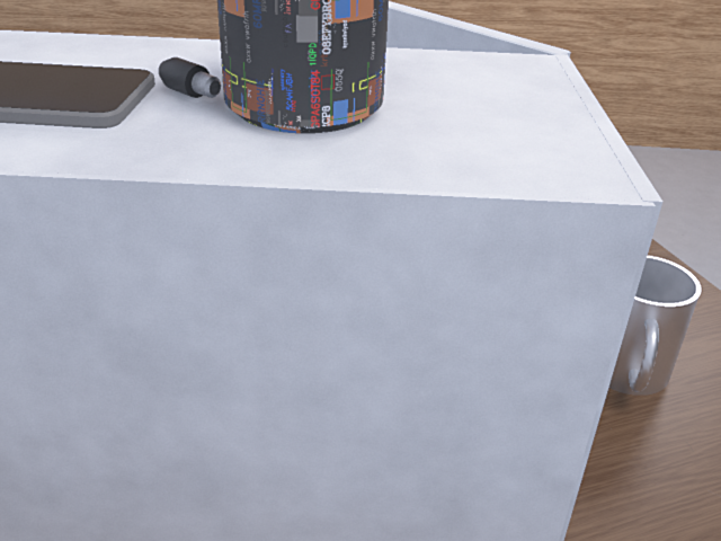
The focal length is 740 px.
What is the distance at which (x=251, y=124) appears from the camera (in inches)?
14.82

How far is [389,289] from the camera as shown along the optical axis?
1.133 feet

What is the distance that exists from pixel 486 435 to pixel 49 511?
0.266 meters

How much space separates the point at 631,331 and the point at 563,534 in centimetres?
23.8

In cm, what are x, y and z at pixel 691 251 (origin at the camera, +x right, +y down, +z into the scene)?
(120.1, -6.8, 267.3)

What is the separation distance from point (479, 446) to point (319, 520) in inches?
4.36

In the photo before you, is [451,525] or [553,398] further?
[451,525]

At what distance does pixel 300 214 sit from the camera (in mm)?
325

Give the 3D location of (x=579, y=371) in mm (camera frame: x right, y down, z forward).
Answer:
(110, 50, 368)

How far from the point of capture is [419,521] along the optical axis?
1.430 ft

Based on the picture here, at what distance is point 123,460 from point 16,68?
0.749 feet

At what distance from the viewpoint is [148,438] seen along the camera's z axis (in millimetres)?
406

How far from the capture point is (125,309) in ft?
1.174

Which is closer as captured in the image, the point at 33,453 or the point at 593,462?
the point at 33,453

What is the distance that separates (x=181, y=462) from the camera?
1.364 feet

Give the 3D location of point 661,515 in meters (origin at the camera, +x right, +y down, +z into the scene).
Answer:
(0.224, 0.182, 0.548)

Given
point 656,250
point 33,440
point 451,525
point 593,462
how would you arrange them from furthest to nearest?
point 656,250
point 593,462
point 451,525
point 33,440

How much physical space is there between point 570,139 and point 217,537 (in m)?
0.311

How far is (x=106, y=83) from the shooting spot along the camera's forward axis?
15.56 inches

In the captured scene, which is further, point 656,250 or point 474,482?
point 656,250

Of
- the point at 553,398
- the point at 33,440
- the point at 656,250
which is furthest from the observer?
the point at 656,250

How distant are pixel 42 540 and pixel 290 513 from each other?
16.1 centimetres

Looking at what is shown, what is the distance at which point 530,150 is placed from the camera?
0.361m
